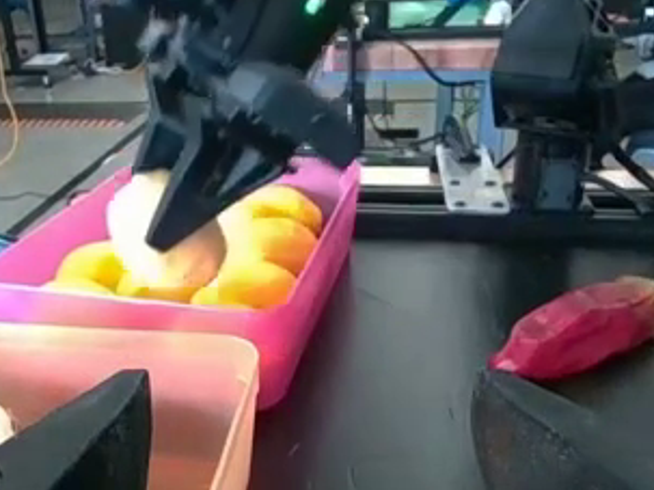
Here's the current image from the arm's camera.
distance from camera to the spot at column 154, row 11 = 12.2 in
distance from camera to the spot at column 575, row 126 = 21.4 in
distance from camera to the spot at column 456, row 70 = 59.7 in
